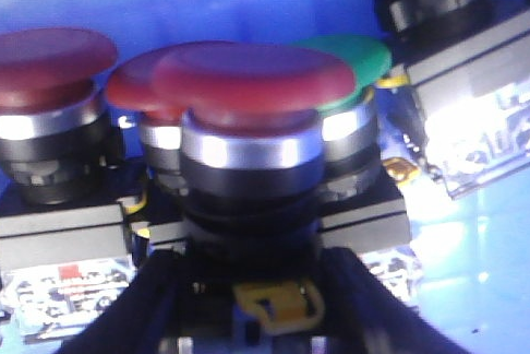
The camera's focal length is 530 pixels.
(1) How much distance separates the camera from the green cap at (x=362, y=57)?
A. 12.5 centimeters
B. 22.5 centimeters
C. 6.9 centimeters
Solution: A
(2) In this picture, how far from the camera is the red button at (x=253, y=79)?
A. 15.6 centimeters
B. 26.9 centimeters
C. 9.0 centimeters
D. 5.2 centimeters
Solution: C
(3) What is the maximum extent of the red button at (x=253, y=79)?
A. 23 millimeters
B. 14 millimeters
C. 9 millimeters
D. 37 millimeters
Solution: D
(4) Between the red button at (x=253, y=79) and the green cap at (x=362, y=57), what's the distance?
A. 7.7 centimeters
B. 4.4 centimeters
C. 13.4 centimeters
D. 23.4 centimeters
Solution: B
